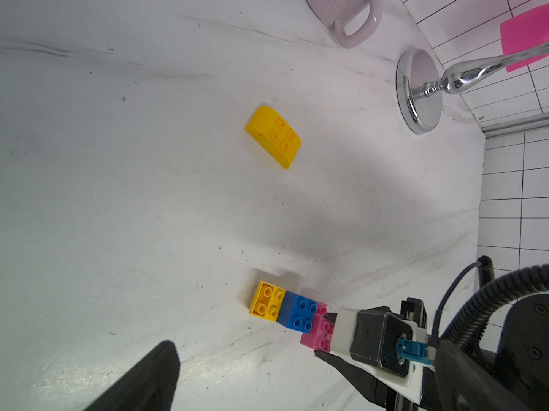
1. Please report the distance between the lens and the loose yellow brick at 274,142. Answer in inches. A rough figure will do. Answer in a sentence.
From the lens, the loose yellow brick at 274,142 is about 11 in away.
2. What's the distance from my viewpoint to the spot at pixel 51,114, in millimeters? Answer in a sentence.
The estimated depth of the spot at pixel 51,114 from the camera is 194 mm.
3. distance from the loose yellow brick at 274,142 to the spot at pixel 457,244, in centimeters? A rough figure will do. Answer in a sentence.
The estimated distance from the spot at pixel 457,244 to the loose yellow brick at 274,142 is 61 cm.
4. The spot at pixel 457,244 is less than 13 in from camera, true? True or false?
false
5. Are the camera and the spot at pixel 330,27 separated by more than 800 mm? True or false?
false
